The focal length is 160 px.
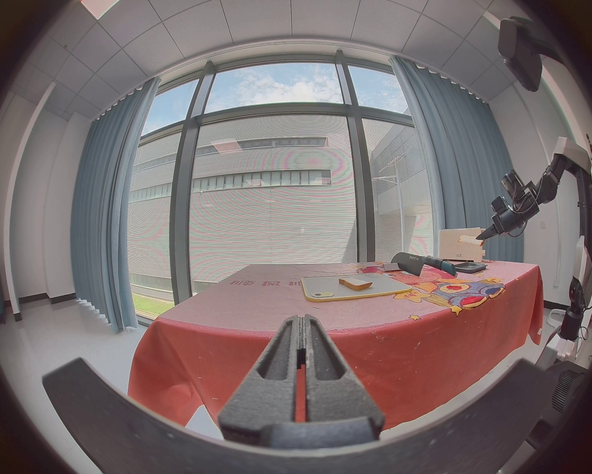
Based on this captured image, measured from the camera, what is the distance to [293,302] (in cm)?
30.5

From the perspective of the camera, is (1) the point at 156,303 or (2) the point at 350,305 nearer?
(2) the point at 350,305

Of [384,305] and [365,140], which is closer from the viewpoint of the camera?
[384,305]

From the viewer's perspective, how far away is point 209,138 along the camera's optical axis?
121.7 cm

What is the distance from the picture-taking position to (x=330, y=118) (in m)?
1.18

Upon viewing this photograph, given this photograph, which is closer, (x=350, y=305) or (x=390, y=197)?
(x=350, y=305)

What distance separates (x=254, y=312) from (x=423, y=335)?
0.28 metres

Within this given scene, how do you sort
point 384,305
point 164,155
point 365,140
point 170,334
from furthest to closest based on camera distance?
1. point 164,155
2. point 365,140
3. point 384,305
4. point 170,334

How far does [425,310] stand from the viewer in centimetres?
21.3

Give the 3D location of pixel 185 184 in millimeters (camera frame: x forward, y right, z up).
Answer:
(1166, -925, 443)

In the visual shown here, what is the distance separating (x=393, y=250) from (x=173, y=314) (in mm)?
1324

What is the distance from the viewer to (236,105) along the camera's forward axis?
1.20 m

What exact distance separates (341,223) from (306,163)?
1.757 ft

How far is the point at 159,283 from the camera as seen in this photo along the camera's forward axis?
46.88 inches

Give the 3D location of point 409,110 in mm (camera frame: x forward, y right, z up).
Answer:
(1072, 1064, 1178)

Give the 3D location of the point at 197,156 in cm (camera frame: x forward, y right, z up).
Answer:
(122.1, -88.3, 71.7)

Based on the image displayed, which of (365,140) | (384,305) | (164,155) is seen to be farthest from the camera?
(164,155)

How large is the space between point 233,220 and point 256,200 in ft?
0.78

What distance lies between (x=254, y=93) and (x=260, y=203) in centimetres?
111.5

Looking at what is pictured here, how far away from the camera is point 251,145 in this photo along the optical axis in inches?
47.31

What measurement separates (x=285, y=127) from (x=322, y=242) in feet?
3.24

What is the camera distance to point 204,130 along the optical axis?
122.0 centimetres

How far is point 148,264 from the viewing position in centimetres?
119.5
